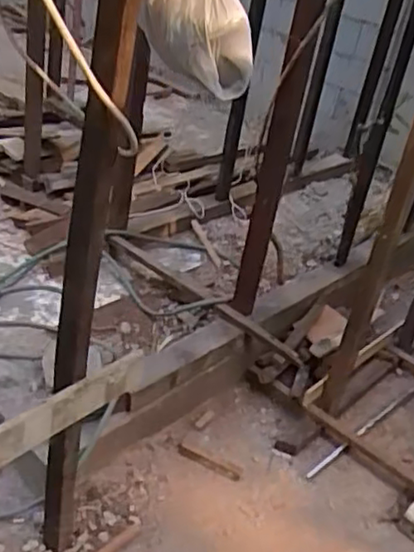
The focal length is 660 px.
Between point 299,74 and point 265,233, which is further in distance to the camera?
point 265,233

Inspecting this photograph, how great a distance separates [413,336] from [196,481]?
1.21 metres

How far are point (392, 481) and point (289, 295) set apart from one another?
797 millimetres

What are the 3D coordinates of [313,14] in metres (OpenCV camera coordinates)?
(0.297, -0.732, 1.831)

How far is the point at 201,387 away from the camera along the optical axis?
6.919 feet

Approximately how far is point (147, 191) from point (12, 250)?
746mm

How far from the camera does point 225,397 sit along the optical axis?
2.23m

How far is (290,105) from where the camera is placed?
2.00 metres

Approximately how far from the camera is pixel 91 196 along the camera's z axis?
1.18m

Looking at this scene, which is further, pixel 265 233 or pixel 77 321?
pixel 265 233

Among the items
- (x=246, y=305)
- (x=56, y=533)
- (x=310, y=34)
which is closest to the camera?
(x=56, y=533)

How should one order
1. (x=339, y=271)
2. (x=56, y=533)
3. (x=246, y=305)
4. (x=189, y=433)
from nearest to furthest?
(x=56, y=533)
(x=189, y=433)
(x=246, y=305)
(x=339, y=271)

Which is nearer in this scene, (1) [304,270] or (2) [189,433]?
(2) [189,433]

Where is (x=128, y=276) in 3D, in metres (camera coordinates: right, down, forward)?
(-0.294, 0.000, 2.461)

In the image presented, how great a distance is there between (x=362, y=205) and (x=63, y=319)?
1.74 m

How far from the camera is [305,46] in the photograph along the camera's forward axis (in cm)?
189.0

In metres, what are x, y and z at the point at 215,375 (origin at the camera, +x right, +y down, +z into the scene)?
(0.027, 0.323, 2.164)

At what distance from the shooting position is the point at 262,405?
92.56 inches

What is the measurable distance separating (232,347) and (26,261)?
2.678ft

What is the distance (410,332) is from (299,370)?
2.221 feet

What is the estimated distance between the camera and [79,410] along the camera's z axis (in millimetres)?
1449

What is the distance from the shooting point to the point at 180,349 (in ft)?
6.68

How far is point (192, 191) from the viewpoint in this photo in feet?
9.75
